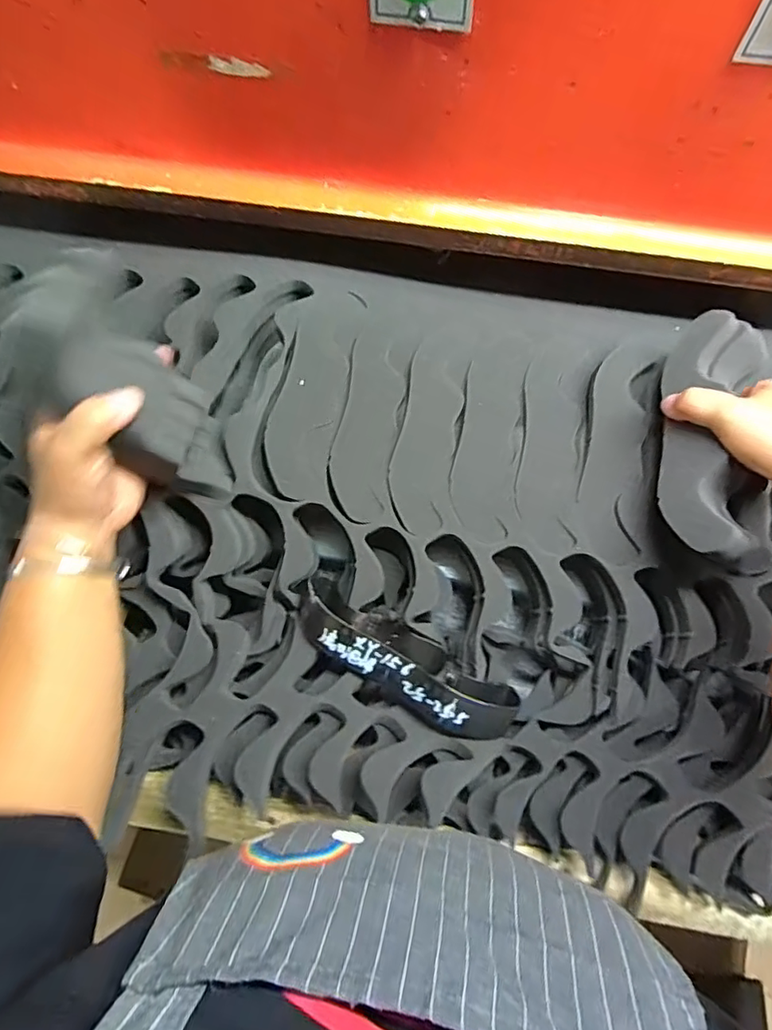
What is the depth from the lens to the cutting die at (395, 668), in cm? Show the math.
Opposite edges: (300, 599), (510, 728)
Real size across the view: about 19.8 cm
Size in the image = sqrt((510 - 300)^2 + (728 - 599)^2) = 246 px
Focal length: about 550 px
Distance from the camera = focal length * real size / size in the image = 550 * 19.8 / 246 = 44.3 cm
